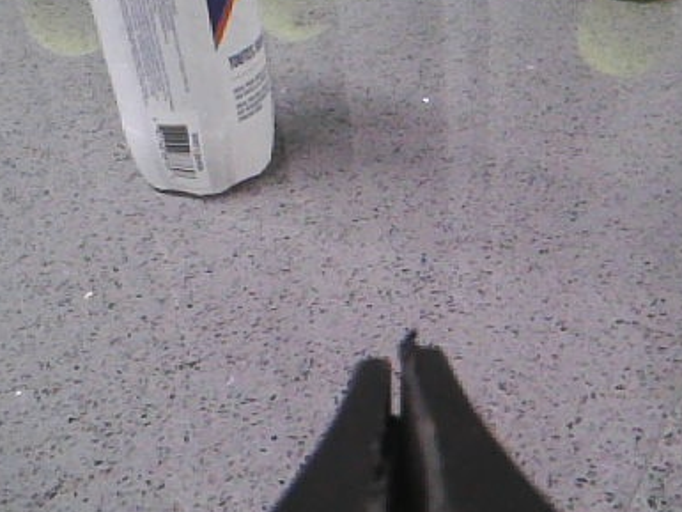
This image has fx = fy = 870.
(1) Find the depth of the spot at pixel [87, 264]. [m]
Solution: Around 0.398m.
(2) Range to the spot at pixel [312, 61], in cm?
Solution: Roughly 54.1cm.
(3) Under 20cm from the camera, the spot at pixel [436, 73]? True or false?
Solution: False.
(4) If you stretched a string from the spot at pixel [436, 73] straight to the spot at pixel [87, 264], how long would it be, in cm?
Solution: Looks like 23.7cm.
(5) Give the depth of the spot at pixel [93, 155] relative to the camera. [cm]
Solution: Close to 47.1cm.
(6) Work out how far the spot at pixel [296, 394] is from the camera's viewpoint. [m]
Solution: 0.329m from the camera.
